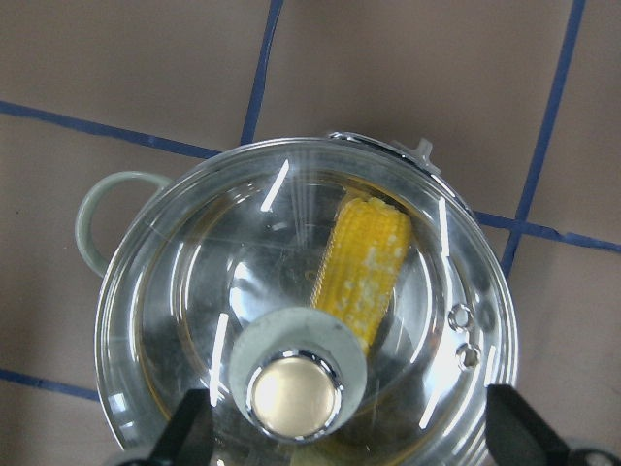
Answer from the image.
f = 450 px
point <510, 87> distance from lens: 0.369 metres
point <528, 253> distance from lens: 0.386 metres
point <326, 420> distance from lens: 0.202 metres
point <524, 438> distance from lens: 0.118 metres
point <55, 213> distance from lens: 0.393 metres
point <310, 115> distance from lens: 0.376 metres
